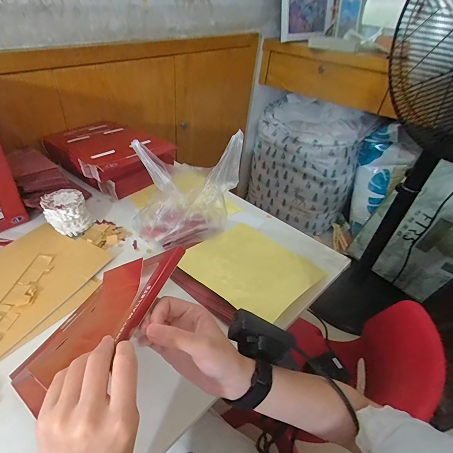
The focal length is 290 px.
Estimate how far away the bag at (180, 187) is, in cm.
56.4
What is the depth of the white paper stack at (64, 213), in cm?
59.7
